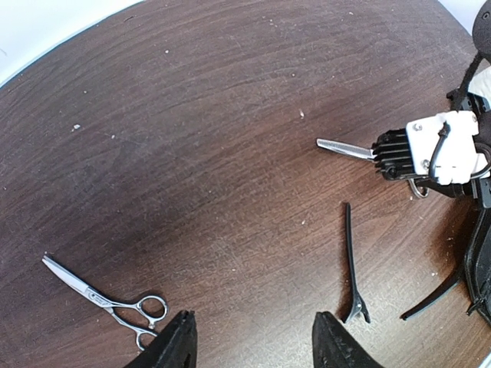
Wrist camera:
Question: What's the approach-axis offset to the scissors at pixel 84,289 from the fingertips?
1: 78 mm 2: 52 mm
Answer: 1: 78 mm

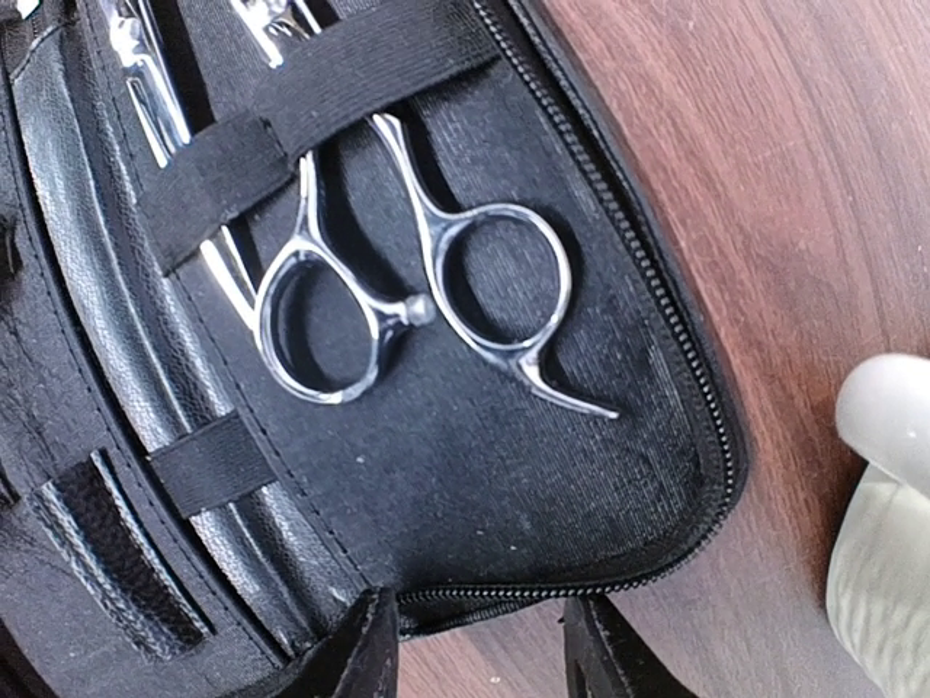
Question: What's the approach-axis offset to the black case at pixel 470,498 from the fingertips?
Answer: 11 mm

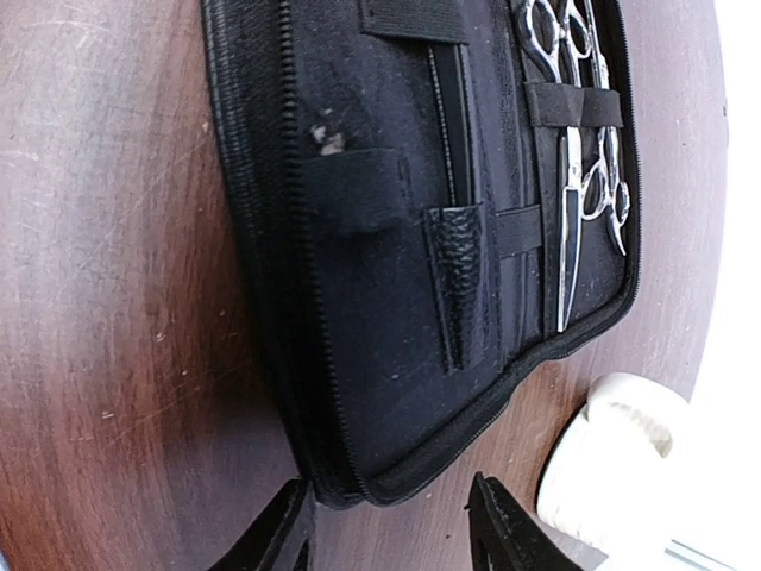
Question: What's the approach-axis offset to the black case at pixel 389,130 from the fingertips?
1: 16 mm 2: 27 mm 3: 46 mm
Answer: 3: 46 mm

